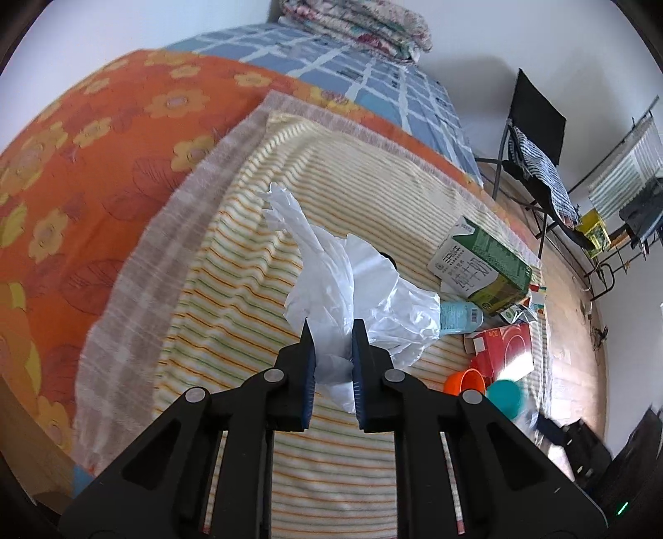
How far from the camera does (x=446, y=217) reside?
33.8 cm

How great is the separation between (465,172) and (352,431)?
0.593 m

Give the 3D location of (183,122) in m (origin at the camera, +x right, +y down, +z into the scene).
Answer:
(-0.197, -0.183, 0.258)

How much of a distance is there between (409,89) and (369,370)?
99.2cm

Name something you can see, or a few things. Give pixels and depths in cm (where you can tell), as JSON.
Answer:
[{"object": "orange flowered sheet", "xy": [103, 149]}, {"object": "black folding chair", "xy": [534, 124]}, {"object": "blue checked cover", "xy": [373, 78], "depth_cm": 66.4}, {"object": "striped cloth", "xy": [232, 265], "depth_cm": 18.8}, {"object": "white plastic bag", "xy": [365, 285], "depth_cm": 12.9}, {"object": "blurred teal cap", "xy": [507, 395]}]

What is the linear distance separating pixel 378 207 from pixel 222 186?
172 mm

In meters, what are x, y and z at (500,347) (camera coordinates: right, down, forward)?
(0.197, 0.101, 0.240)

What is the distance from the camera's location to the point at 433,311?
0.140 meters

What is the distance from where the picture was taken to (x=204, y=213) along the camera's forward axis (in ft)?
0.665

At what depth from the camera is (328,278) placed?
4.27 inches

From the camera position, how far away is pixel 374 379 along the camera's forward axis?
78 mm

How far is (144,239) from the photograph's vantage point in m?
0.172

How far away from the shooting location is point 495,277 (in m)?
0.217

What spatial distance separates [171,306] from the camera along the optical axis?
0.159 metres

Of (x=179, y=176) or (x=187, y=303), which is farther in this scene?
(x=179, y=176)

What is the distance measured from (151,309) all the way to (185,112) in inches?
10.97

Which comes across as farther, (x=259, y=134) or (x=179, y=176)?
(x=259, y=134)

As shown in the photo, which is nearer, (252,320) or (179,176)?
(252,320)
